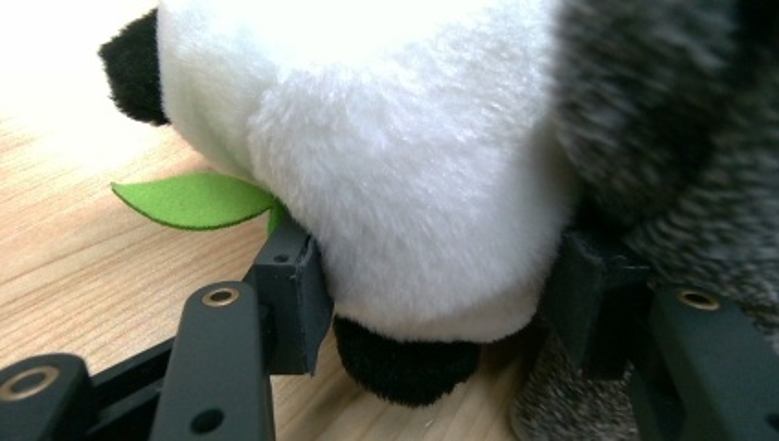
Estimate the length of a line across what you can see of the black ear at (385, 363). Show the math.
Physical span ≈ 3.1 cm
Opposite edges: (340, 355), (464, 379)
Apparent span = √((464 − 340)² + (379 − 355)²) = 126 px
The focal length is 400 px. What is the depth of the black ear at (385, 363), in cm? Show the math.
Depth = focal length × physical span ÷ apparent span = 400 × 3.1 ÷ 126 = 9.8 cm
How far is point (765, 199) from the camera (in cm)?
6.3
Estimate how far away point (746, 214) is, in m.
0.07
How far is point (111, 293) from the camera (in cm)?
12.3
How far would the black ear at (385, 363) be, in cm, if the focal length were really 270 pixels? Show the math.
Depth = focal length × physical span ÷ apparent span = 270 × 3.1 ÷ 126 = 6.6 cm
